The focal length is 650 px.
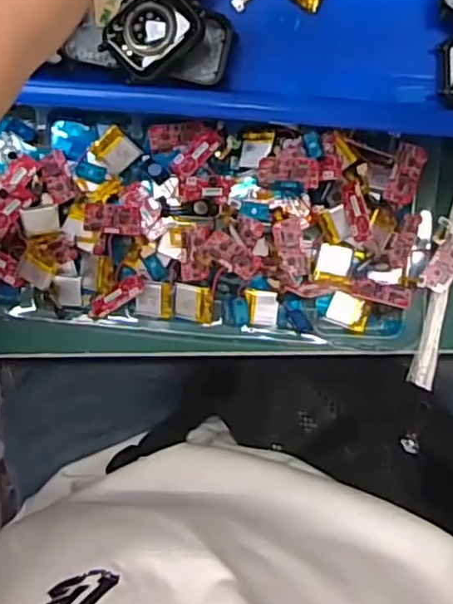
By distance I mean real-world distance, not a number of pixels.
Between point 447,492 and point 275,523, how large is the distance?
0.144 m

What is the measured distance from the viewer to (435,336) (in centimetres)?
34.2

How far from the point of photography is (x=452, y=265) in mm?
333

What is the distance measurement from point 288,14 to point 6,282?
0.654ft

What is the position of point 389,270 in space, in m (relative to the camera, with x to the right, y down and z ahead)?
(0.081, -0.016, 0.328)

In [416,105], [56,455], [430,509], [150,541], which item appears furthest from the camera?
[56,455]

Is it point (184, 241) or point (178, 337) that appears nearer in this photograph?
point (184, 241)

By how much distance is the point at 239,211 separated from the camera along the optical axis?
32.1 centimetres

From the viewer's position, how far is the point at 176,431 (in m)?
0.501

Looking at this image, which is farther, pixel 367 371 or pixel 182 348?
pixel 367 371

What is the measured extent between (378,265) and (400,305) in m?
0.022

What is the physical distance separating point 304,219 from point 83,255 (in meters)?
0.115

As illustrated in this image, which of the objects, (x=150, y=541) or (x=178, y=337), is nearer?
(x=150, y=541)

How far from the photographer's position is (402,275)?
33.3 centimetres

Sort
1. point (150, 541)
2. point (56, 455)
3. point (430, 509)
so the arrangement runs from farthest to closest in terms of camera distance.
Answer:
point (56, 455) > point (430, 509) > point (150, 541)

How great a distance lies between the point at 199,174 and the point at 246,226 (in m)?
0.037

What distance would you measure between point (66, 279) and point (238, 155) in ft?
0.360

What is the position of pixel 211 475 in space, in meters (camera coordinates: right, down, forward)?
(-0.009, 0.108, 0.414)

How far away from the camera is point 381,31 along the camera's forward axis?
323mm

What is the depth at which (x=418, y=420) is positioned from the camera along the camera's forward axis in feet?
1.486

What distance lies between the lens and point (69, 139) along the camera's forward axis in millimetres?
335

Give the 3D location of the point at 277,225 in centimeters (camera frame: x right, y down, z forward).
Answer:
(2.5, -3.8, 32.6)

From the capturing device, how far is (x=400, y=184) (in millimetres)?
327
